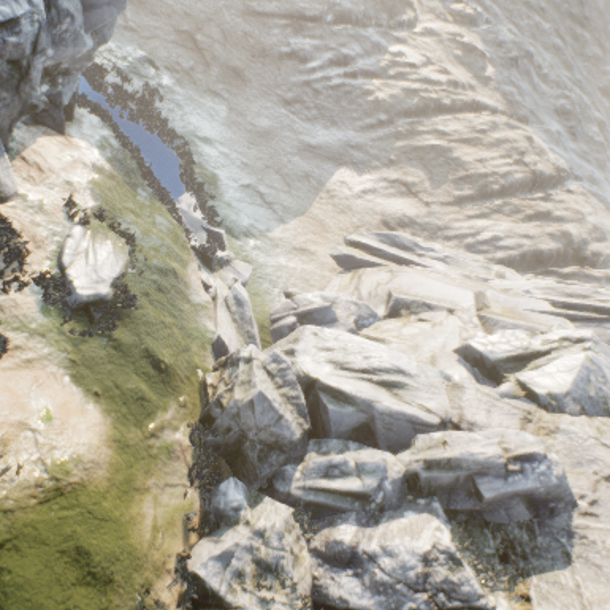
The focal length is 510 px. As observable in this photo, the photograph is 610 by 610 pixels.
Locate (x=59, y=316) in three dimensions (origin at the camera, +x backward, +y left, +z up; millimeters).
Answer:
(-12925, 6552, -277)

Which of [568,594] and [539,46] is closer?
[568,594]

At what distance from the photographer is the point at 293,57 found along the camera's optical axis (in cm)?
3775

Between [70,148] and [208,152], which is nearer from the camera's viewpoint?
[70,148]

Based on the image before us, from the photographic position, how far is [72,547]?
32.1 feet

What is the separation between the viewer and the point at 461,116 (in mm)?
45640

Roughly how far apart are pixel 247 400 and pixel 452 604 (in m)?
6.85

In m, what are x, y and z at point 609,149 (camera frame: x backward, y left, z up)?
(-73.40, -41.54, 21.88)

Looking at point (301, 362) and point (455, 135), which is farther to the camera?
point (455, 135)

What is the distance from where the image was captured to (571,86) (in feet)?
235

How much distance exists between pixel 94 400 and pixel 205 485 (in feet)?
13.0

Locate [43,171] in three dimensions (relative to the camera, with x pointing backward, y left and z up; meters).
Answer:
(-15.05, 8.40, 4.27)

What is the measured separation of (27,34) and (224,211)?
15.1 metres

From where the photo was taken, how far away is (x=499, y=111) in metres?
52.2

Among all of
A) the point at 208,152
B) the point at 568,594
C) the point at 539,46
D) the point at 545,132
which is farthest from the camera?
the point at 539,46

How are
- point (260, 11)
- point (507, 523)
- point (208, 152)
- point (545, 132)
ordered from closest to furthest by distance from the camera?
point (507, 523) → point (208, 152) → point (260, 11) → point (545, 132)

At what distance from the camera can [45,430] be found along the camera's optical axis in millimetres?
10623

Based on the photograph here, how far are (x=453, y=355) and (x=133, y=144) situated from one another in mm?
17704

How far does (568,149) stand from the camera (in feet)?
195

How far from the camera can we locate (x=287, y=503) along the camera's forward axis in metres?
15.4

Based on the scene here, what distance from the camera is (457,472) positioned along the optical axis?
15.6 m

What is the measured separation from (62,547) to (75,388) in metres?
3.69

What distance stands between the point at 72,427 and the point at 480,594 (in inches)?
406
